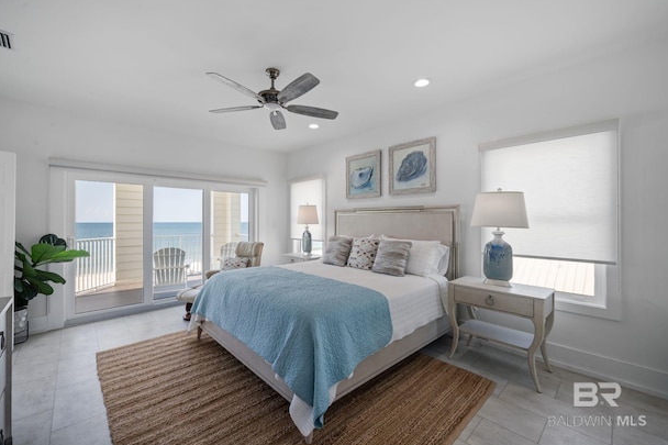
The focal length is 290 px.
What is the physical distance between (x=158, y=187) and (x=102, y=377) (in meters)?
2.66

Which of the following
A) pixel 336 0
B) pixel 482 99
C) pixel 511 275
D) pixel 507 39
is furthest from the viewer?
pixel 482 99

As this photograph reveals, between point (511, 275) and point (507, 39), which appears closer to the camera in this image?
point (507, 39)

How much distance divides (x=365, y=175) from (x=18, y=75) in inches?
147

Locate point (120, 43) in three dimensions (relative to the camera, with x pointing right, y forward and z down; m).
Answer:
(-1.59, 2.13, -1.34)

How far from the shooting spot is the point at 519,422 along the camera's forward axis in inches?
72.9

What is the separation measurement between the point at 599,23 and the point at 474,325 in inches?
98.3

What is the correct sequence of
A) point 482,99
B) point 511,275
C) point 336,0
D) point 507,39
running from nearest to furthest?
1. point 336,0
2. point 507,39
3. point 511,275
4. point 482,99

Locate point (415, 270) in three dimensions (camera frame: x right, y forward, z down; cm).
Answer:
(85, 301, 50)

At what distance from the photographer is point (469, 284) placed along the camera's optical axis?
102 inches

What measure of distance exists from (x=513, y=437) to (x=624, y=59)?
9.46 feet

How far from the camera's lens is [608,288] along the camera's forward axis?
2.35 m

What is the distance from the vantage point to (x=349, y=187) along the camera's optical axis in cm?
440

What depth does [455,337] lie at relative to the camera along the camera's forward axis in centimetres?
268

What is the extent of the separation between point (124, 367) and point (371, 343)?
2.20m

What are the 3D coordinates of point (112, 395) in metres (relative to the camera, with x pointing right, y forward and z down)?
(-1.63, 2.12, 1.27)

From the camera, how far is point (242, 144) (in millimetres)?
4883

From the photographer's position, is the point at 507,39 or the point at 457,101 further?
the point at 457,101

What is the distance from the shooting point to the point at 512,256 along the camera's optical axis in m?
2.58

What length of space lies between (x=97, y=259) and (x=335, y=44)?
13.6ft

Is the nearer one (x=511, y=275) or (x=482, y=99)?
(x=511, y=275)

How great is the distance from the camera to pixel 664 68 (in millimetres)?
2130

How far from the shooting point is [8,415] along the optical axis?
148cm
